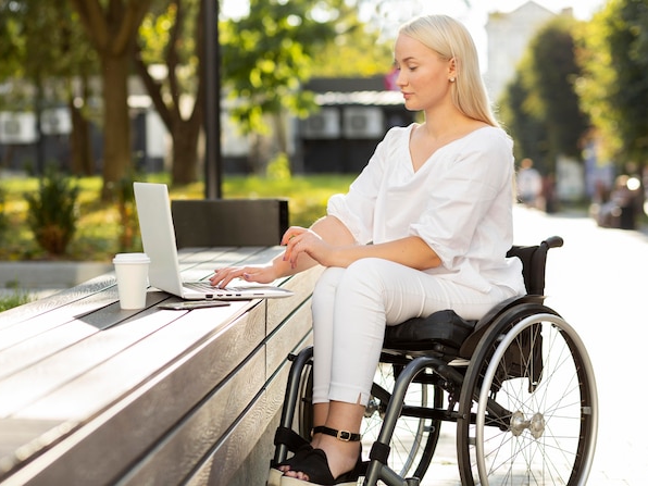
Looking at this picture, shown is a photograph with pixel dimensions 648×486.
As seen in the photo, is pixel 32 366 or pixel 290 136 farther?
pixel 290 136

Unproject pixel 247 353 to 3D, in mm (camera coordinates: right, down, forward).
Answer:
(-226, 327, 3703)

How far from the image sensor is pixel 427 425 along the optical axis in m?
4.82

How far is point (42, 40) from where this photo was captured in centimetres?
2549

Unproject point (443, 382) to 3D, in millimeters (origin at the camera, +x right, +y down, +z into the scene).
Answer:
(373, 436, 3933)

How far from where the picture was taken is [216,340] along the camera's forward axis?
317cm

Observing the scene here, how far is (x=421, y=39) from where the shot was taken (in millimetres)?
4004

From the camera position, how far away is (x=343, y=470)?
3.52 metres

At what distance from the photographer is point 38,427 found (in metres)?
2.07

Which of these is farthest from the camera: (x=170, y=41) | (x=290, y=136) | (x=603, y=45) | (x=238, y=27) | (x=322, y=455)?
(x=290, y=136)

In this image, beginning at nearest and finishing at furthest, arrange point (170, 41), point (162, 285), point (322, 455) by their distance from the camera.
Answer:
point (322, 455) < point (162, 285) < point (170, 41)

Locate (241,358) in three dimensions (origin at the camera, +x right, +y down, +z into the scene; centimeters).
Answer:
(-23, 33, 358)

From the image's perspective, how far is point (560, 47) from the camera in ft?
189

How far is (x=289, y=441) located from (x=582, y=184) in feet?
194

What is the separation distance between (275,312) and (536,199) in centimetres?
4160

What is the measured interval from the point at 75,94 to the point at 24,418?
1491 inches

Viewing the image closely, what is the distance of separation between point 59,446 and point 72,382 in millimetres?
431

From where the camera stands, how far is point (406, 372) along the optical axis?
353 centimetres

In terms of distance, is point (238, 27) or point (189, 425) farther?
point (238, 27)

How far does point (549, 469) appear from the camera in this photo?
457 cm

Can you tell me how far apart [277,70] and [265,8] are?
5.63 feet

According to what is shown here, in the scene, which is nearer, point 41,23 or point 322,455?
point 322,455

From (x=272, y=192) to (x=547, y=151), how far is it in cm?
4359
